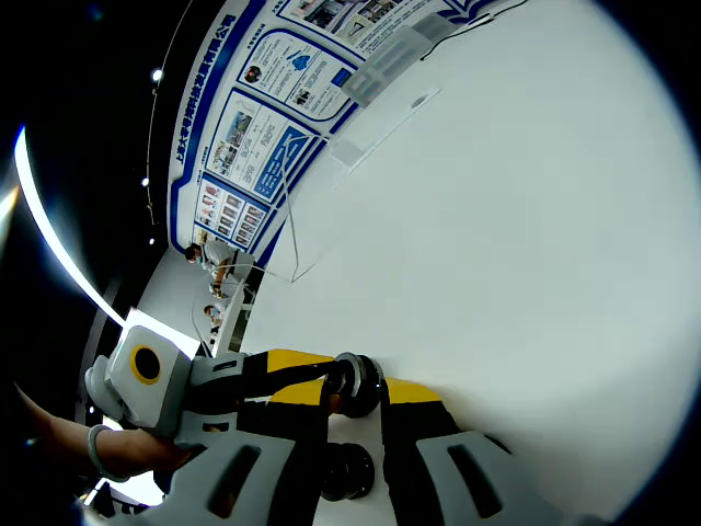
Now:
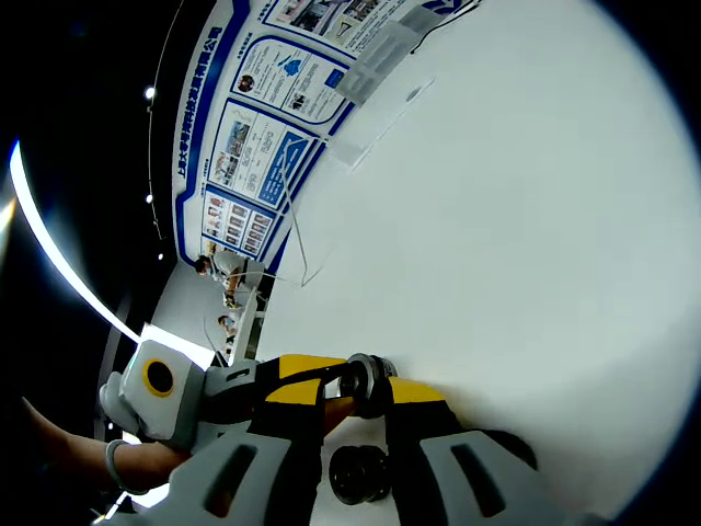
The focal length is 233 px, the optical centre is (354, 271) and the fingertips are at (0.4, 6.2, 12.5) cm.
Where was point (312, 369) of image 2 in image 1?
[300, 365]
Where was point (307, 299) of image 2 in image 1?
[296, 295]
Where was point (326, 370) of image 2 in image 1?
[315, 367]
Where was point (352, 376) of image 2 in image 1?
[339, 374]
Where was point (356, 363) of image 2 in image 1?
[344, 362]
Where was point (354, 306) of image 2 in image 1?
[343, 305]
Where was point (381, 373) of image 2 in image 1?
[370, 373]
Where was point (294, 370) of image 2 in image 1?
[282, 365]
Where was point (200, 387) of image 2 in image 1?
[187, 376]
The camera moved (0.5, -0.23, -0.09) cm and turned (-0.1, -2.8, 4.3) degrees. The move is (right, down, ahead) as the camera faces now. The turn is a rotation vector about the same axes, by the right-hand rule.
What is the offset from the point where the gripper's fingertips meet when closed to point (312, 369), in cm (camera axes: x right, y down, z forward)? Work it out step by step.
Same point in image 1: (300, 365)
Lens distortion: small
With the camera's turn undone = (300, 365) rotated by (0.1, 2.8, -4.3) degrees = (319, 367)
Parallax in x = 319 − 312 = 7 px, too small to triangulate
Depth by eye ≈ 13.8 cm
Right of the camera ≈ -2.7 cm
Down from the camera ≈ 6.3 cm
From the fingertips = (right, down, depth) − fingertips = (-2.7, 6.3, 13.8) − (0.4, 6.2, 12.5) = (-3.1, 0.1, 1.3) cm
Would closing now pinch that exact spot? maybe
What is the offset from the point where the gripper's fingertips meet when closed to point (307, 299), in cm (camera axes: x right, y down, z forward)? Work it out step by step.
Same point in image 1: (296, 295)
Lens distortion: small
With the camera's turn undone = (296, 295) rotated by (0.1, 2.8, -4.3) degrees = (310, 298)
Parallax in x = 310 − 307 = 3 px, too small to triangulate
Depth by eye ≈ 35.7 cm
Right of the camera ≈ -7.4 cm
Down from the camera ≈ 4.5 cm
From the fingertips = (right, down, depth) − fingertips = (-7.4, 4.5, 35.7) − (0.4, 6.2, 12.5) = (-7.8, -1.7, 23.2) cm
Would closing now pinch that exact spot? no
